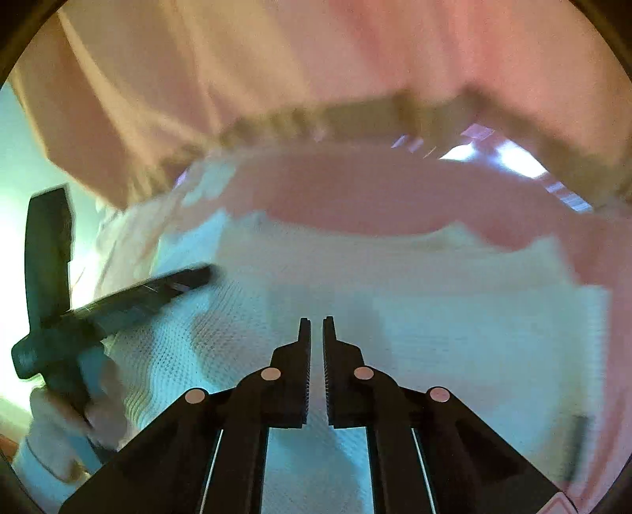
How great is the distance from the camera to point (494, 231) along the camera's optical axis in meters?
0.170

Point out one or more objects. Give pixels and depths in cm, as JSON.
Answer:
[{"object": "pink cover", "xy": [375, 186], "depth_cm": 23.1}]

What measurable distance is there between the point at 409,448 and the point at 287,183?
271 millimetres

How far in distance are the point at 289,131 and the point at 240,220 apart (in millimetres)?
150

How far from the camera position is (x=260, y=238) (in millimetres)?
231

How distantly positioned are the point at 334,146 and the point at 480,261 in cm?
21.5

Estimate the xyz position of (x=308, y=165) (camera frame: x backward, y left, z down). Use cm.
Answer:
(-27.4, 0.6, -11.7)

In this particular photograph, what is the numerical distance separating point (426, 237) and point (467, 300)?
64mm

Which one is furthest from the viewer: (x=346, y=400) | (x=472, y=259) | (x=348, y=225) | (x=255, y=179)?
(x=255, y=179)

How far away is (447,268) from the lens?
0.564 feet

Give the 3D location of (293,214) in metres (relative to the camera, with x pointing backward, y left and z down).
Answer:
(-0.244, 0.021, -0.051)

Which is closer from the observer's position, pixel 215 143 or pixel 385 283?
pixel 385 283

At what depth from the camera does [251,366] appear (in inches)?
5.69

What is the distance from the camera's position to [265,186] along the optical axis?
0.920 ft

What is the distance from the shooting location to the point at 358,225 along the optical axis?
0.702 feet

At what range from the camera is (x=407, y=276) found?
0.591ft

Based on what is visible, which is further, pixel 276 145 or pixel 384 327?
pixel 276 145

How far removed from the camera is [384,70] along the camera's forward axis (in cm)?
18.4
